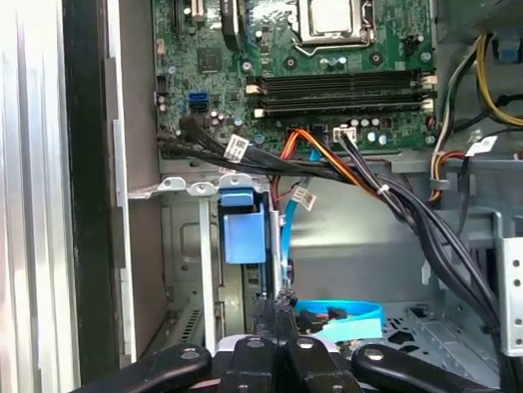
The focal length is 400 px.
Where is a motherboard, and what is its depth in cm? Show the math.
Location: (291, 20)
Opposite edges: (155, 35), (431, 32)
Size in the image = sqrt((431 - 155)^2 + (35 - 32)^2) = 276 px
Physical size ≈ 24.4 cm
Depth = focal length * physical size / size in the image = 400 * 24.4 / 276 = 35.4 cm
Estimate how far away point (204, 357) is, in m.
0.105
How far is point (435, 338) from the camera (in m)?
0.291
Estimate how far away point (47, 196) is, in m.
0.375
